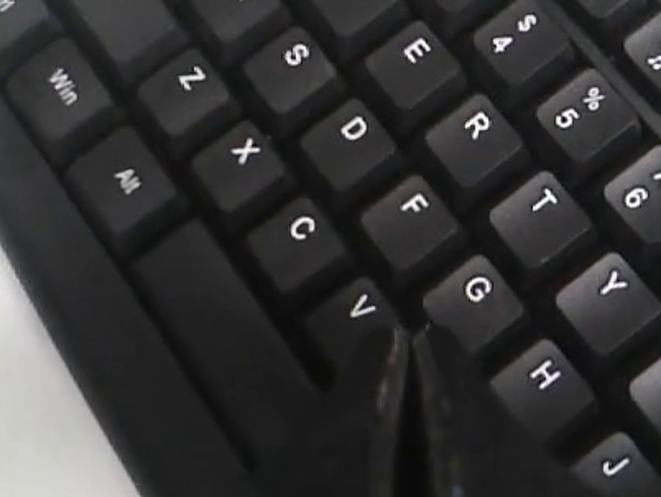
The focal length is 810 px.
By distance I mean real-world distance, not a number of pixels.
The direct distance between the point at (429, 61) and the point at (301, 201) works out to 3.6cm.
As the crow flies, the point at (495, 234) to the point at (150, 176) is 6.6cm.
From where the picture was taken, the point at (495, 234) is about 14.2cm away.
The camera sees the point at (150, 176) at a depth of 15.6cm.
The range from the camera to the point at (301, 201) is 15.0cm.
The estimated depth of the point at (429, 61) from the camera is 15.0cm.
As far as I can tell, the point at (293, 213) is 15.0cm from the camera.
